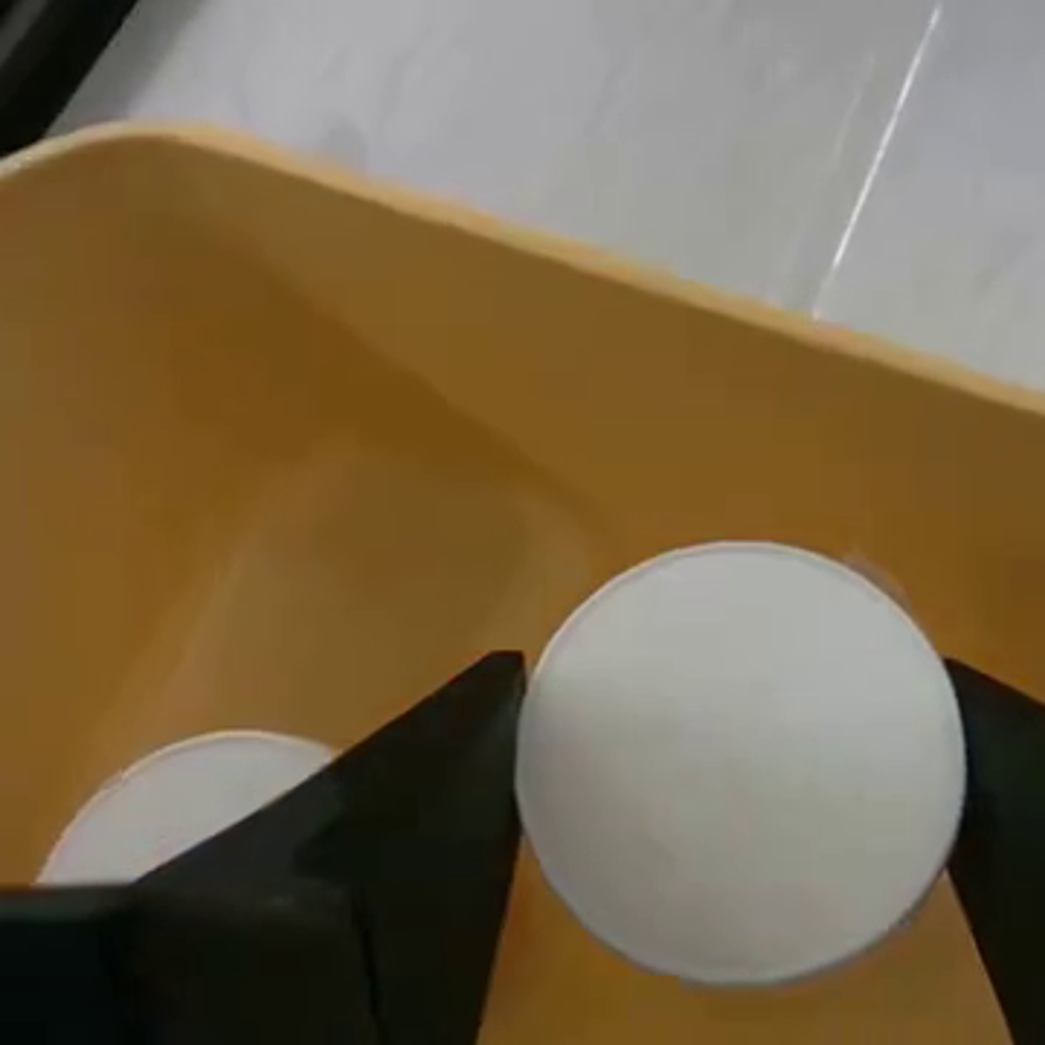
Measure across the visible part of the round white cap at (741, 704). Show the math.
Real size ≈ 4.4 cm
Endpoints: (741, 541), (741, 985)
Size in the image = 985 - 541 = 444 px
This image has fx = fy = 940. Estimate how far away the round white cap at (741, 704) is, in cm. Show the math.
Distance = focal length × real size / size in the image = 940 × 4.4 / 444 = 9.3 cm
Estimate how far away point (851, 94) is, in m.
0.209
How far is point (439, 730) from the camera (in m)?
0.084
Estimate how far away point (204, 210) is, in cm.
12.8
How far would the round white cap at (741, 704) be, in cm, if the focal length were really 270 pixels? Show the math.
Distance = focal length × real size / size in the image = 270 × 4.4 / 444 = 2.7 cm
